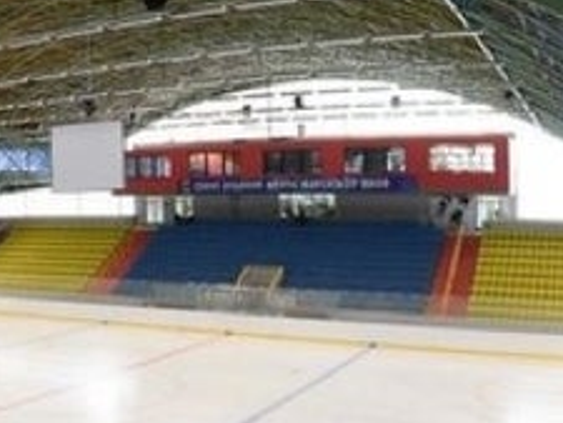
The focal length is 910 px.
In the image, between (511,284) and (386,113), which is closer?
(511,284)

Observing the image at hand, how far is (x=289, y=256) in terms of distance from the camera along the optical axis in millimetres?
35092

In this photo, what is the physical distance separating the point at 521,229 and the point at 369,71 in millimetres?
8907

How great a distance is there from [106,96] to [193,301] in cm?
1252

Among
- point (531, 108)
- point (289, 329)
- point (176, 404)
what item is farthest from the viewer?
point (531, 108)

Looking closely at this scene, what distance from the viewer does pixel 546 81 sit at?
2425cm

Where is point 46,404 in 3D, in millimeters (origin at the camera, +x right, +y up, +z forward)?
(-4989, -4116, 18692)

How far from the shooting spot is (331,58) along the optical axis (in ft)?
114

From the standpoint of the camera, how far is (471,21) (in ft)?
68.3

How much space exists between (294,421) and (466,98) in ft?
95.4

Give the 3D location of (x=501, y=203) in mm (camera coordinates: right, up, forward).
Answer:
(8299, 232, 37757)

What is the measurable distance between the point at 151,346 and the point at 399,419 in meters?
9.85

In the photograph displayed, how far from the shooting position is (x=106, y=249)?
38.5 metres

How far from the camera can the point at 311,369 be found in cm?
2363

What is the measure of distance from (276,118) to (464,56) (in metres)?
21.8

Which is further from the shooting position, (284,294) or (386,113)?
(386,113)

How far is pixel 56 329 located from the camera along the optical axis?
95.5ft

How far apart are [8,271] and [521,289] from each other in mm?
20978

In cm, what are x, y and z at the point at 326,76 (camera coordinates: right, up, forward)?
(180, 591, 4148)

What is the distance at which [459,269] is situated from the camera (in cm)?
3296

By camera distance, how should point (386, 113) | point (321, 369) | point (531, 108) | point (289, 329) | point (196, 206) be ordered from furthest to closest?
point (386, 113), point (196, 206), point (531, 108), point (289, 329), point (321, 369)

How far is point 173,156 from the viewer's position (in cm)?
3687

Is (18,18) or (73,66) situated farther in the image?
(73,66)
